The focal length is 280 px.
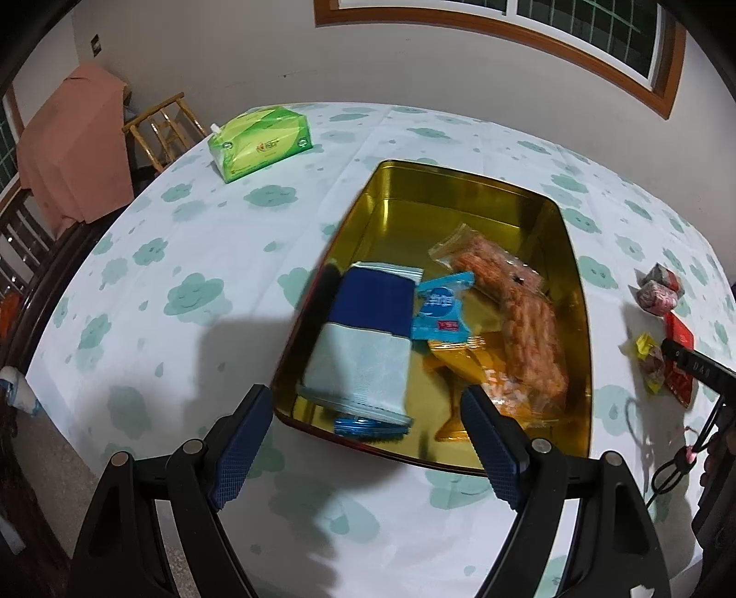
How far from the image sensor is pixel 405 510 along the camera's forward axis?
13.8 centimetres

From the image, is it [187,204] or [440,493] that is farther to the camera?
[187,204]

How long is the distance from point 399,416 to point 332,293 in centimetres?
9.9

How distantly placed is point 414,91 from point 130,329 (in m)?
1.218

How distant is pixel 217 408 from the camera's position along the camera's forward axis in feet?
0.568

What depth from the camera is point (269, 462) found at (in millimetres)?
155

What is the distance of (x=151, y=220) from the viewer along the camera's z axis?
30.2cm

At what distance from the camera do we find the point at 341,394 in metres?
0.135

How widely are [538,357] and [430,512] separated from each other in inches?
4.39

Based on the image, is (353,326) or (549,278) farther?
(549,278)

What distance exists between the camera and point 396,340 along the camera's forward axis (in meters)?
0.162

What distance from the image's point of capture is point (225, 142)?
296mm

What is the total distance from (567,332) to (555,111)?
1.168 m

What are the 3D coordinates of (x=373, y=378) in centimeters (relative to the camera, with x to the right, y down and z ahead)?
(0.3, 3.4, 14.2)

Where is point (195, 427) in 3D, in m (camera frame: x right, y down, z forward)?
(-0.123, 0.082, 0.165)

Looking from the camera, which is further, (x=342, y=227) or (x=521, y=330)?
(x=342, y=227)

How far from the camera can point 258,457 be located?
0.156 metres
